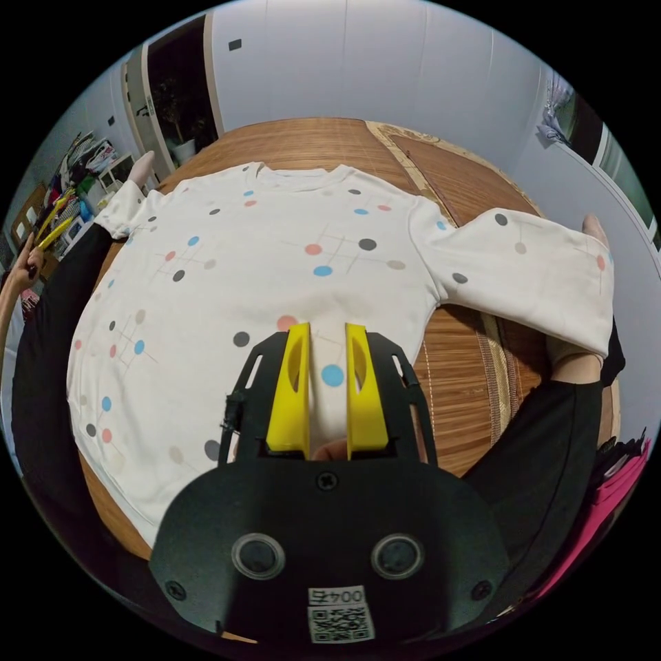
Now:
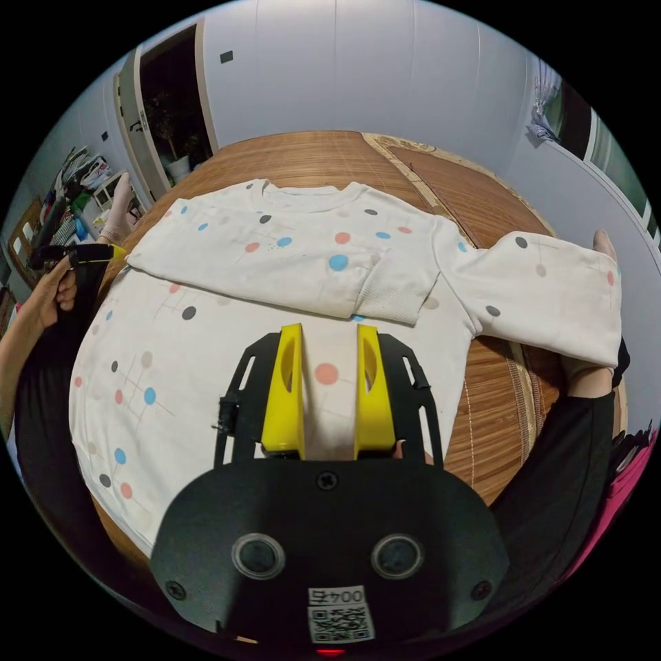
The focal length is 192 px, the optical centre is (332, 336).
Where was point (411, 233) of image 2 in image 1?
[390, 211]
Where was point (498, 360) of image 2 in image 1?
[467, 332]
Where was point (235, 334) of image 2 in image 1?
[215, 292]
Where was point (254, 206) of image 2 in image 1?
[247, 186]
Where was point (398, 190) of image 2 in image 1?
[387, 173]
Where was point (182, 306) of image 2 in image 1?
[174, 270]
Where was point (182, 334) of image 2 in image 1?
[172, 293]
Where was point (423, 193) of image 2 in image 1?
[413, 177]
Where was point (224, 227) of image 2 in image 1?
[218, 204]
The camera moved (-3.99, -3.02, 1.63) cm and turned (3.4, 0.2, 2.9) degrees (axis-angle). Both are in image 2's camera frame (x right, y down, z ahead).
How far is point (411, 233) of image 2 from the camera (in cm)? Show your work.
Match in image 1: (390, 211)
Lens distortion: too large to triangulate
Depth ≈ 25.6 cm
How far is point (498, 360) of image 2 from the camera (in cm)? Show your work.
Match in image 1: (467, 332)
Lens distortion: too large to triangulate
Depth ≈ 17.7 cm
